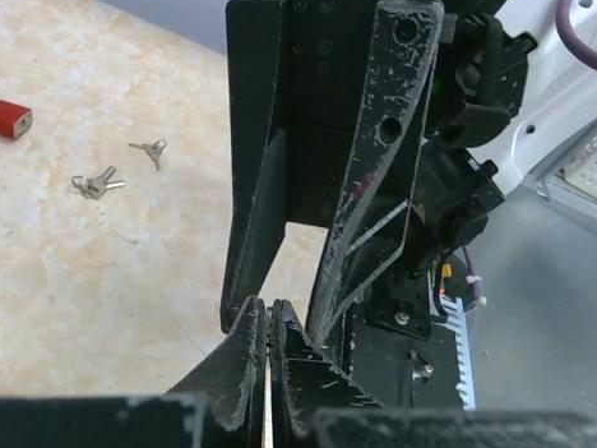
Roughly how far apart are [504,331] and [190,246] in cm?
34.6

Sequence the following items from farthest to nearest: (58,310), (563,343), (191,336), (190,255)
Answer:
(563,343) > (190,255) > (191,336) > (58,310)

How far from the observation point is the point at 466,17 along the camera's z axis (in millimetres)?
262

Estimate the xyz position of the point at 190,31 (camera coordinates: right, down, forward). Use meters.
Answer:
(-0.149, -0.265, 0.690)

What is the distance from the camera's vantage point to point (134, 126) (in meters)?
0.523

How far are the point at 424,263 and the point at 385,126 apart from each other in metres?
0.345

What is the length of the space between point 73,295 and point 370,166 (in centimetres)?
29.1

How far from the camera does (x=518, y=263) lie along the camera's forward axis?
637 mm

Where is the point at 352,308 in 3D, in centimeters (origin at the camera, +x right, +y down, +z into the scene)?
(5.2, 8.1, 48.2)

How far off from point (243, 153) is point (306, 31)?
0.051m

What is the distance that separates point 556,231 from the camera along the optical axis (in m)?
0.726

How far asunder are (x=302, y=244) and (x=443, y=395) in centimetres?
19.4

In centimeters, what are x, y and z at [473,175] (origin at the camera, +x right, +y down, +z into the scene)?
(14.6, -4.0, 42.7)

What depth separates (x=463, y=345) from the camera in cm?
50.4

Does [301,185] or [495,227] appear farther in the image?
[495,227]

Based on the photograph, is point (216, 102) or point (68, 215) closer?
point (68, 215)

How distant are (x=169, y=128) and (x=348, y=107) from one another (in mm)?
387

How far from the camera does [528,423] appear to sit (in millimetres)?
33

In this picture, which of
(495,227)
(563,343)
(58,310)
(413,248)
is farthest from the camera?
(495,227)

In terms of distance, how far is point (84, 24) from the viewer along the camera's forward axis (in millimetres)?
603

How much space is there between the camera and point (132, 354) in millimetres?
364

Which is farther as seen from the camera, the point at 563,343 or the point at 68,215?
the point at 563,343

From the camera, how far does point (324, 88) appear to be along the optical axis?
19.6 cm
